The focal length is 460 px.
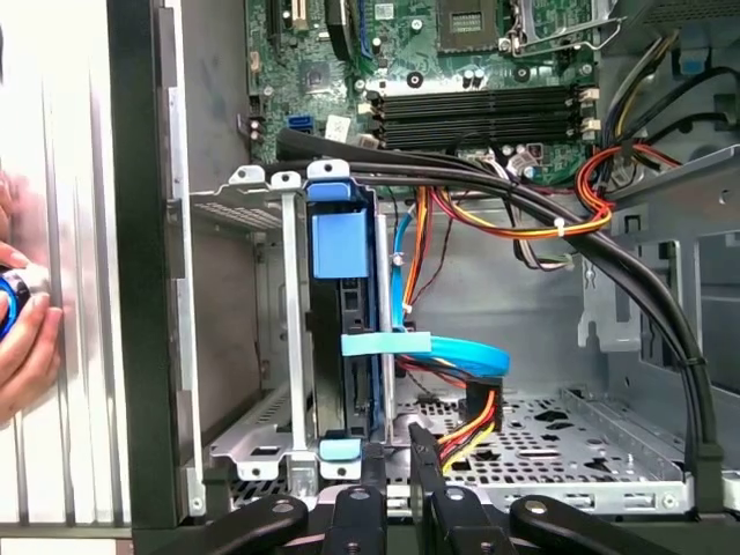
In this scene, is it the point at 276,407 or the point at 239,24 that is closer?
the point at 276,407

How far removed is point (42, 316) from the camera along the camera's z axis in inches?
13.56

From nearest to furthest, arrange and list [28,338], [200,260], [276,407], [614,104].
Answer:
[200,260] → [276,407] → [614,104] → [28,338]

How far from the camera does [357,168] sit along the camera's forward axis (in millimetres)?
256

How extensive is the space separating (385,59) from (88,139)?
242 mm

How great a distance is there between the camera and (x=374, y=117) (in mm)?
317

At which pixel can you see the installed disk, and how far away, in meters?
(342,335), 0.191 meters

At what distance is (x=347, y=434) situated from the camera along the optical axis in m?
0.19

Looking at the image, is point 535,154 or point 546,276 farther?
point 546,276

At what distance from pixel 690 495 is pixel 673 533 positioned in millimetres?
16

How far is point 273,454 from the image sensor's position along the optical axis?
0.648ft

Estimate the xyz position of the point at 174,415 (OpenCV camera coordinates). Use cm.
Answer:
(-7.7, 5.2, 17.8)

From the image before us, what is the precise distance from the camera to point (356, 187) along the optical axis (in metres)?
0.19

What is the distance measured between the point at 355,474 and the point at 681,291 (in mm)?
184

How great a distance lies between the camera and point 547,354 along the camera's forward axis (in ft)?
1.10

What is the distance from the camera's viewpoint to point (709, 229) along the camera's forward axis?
0.678 ft

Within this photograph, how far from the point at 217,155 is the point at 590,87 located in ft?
0.81

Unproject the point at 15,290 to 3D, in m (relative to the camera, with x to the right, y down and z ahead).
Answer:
(-0.269, 0.006, 0.343)
